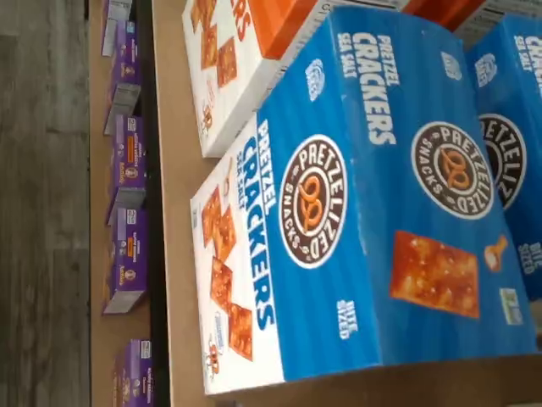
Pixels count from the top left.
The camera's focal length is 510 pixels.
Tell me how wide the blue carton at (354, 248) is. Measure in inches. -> about 5.5 inches
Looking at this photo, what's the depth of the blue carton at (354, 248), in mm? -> about 184 millimetres
